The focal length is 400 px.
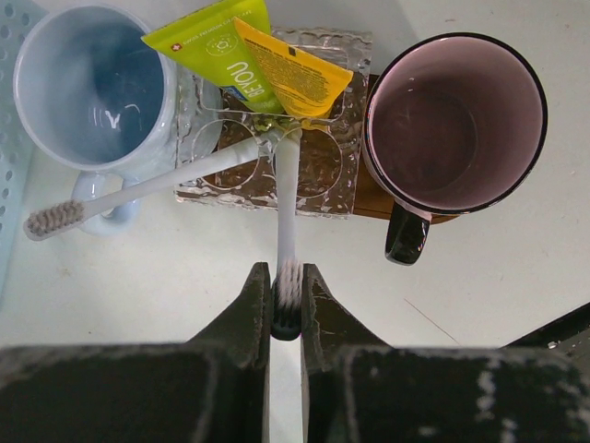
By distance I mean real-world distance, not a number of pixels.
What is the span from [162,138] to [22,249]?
0.735 feet

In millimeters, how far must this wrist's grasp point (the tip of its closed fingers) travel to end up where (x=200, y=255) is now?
202

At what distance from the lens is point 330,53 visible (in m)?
0.203

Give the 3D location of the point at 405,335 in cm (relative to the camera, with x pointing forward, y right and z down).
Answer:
(32.3, 9.0, 9.3)

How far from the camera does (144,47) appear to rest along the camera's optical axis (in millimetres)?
256

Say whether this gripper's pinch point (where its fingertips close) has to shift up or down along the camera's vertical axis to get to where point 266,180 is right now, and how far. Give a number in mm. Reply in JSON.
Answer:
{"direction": "up", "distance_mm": 42}

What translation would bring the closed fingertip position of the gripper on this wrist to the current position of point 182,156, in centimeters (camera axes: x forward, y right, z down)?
(7.4, -6.2, -5.6)

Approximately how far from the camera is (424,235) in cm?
21.8

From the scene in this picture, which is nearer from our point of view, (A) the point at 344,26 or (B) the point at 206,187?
(B) the point at 206,187

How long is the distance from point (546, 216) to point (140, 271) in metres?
0.333

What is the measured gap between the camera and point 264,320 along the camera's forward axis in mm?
91

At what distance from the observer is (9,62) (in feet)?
0.940

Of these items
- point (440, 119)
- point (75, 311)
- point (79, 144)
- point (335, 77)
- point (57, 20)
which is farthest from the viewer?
point (75, 311)

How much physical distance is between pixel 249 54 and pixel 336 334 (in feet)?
0.450

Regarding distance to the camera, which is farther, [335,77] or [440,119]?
[440,119]

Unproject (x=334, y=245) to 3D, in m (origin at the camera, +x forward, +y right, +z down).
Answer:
(0.322, 0.032, 0.020)

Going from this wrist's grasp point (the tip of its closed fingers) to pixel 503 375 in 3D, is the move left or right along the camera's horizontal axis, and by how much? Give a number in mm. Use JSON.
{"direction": "right", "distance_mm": 18}

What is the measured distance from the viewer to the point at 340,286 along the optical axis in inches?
12.77

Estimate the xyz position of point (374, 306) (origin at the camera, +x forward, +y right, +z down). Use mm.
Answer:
(323, 65, 70)

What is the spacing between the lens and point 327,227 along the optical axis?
1.056ft

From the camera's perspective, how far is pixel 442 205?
20.8 centimetres

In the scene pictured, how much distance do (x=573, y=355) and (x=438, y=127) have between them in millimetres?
211

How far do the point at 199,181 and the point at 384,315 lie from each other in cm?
19.0

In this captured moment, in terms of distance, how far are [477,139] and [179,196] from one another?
7.80 inches

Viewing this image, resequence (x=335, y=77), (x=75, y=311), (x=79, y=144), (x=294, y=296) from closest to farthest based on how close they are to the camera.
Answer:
(x=294, y=296) → (x=335, y=77) → (x=79, y=144) → (x=75, y=311)

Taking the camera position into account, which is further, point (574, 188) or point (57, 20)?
point (574, 188)

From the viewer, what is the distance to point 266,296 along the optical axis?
0.107m
